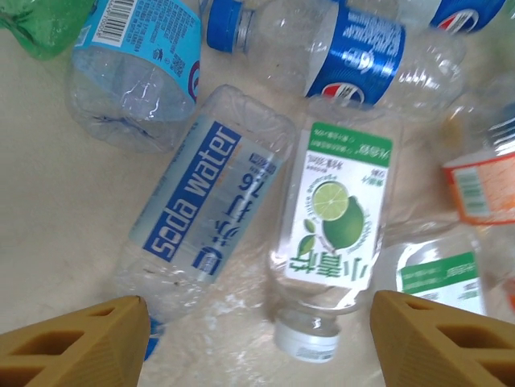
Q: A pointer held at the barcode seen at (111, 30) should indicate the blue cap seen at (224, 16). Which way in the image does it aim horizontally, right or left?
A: Right
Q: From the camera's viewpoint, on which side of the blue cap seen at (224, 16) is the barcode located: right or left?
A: Left
